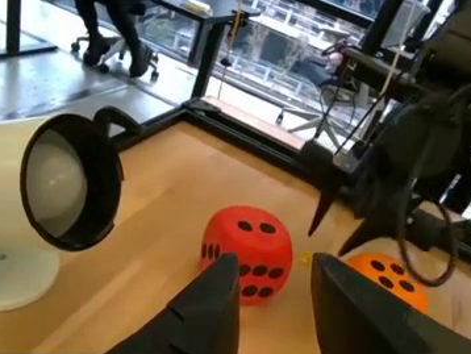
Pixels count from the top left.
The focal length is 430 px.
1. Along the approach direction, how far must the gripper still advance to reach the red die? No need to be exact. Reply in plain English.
34 cm ahead.
